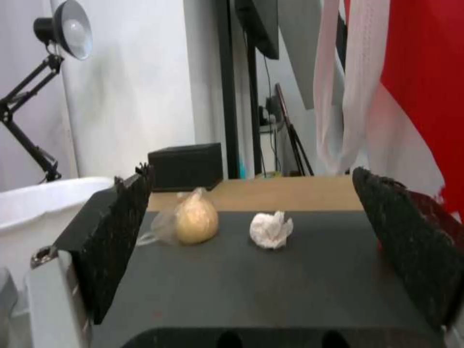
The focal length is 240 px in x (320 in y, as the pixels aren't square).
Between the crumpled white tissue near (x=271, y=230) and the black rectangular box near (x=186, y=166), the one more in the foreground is the crumpled white tissue.
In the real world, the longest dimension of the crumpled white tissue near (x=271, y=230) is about 2.7 inches.
